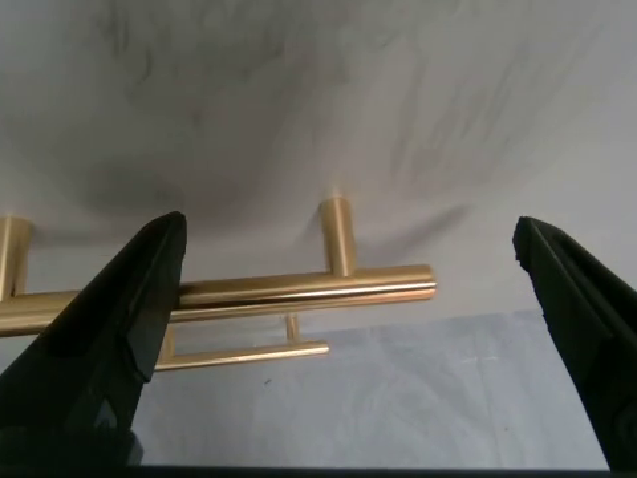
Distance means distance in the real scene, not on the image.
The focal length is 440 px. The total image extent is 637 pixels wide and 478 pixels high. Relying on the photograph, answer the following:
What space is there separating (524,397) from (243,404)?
318mm

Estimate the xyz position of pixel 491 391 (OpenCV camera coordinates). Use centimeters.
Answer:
(19.8, 17.4, 49.3)

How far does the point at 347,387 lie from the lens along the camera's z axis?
479 millimetres

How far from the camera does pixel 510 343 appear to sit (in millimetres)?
516

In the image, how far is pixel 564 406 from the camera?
49.6 centimetres

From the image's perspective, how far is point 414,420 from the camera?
473mm

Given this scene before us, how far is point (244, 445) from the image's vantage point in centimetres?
44.6

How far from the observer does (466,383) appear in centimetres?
49.4

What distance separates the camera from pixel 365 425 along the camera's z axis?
1.530 feet

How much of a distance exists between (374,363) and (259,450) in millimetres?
153

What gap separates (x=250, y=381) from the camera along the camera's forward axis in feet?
1.544

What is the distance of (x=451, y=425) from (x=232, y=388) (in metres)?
0.242

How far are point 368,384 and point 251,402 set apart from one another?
128mm

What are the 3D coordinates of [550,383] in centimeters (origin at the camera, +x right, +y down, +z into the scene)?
(27.1, 16.8, 50.4)

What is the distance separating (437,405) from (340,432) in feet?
0.369

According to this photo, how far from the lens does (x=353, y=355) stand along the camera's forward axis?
0.491 metres

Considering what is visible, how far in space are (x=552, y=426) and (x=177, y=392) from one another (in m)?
0.417

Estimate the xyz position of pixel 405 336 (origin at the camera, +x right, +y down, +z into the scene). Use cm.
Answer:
(10.1, 11.3, 50.3)
